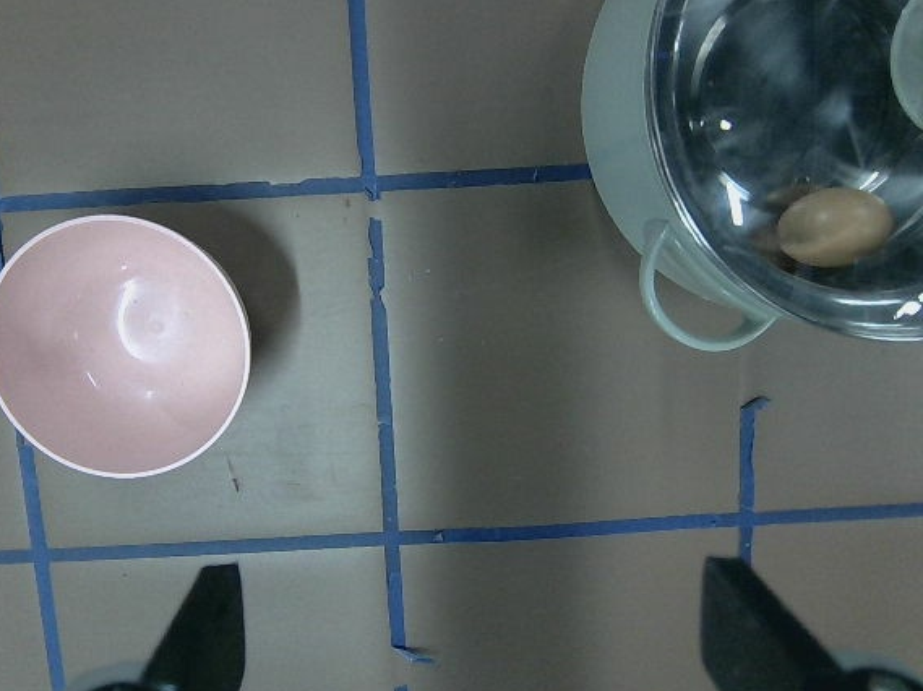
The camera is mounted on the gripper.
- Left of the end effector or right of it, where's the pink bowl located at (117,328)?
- left
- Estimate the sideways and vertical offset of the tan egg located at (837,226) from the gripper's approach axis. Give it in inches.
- right by 7.5 in, up by 3.0 in
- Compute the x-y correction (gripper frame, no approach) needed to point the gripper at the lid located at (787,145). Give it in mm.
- right by 199 mm, up by 120 mm
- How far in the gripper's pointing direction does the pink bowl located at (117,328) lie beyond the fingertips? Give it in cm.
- roughly 31.4 cm
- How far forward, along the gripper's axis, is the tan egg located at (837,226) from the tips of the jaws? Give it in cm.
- roughly 21.0 cm
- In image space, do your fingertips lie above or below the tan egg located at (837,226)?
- below
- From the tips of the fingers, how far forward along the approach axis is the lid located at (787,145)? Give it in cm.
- roughly 27.9 cm
